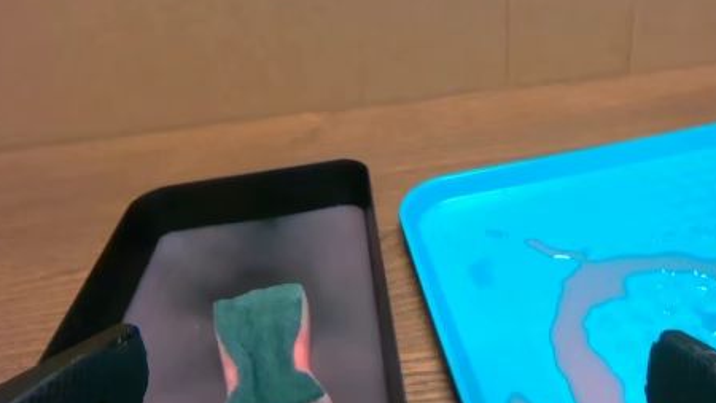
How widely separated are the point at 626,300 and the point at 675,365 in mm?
247

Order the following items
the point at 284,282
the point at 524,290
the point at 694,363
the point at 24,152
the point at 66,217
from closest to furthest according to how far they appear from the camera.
the point at 694,363
the point at 524,290
the point at 284,282
the point at 66,217
the point at 24,152

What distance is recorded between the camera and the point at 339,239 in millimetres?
398

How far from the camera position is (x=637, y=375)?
10.39 inches

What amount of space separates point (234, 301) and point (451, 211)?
0.181 meters

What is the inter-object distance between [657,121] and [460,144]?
19.4cm

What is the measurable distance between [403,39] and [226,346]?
0.401 metres

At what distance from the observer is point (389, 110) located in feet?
1.934

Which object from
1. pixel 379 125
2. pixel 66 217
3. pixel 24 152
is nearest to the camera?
pixel 66 217

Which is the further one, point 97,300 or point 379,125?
point 379,125

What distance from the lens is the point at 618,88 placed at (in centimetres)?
55.1

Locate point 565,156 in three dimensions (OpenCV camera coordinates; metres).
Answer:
(0.177, -0.038, 0.425)

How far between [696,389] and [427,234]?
0.309 meters

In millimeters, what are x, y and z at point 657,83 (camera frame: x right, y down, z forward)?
(339, -132, 548)

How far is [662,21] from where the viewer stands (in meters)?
0.555

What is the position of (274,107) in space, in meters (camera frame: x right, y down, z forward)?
(-0.097, -0.112, 0.617)

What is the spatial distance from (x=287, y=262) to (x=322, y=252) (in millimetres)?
26

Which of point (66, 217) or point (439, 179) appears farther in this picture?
point (66, 217)

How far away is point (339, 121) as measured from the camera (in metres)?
0.583

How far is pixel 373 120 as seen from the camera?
575mm

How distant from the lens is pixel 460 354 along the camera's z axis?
0.962 feet

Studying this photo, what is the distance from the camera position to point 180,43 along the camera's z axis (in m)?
0.580

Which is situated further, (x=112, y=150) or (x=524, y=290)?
(x=112, y=150)
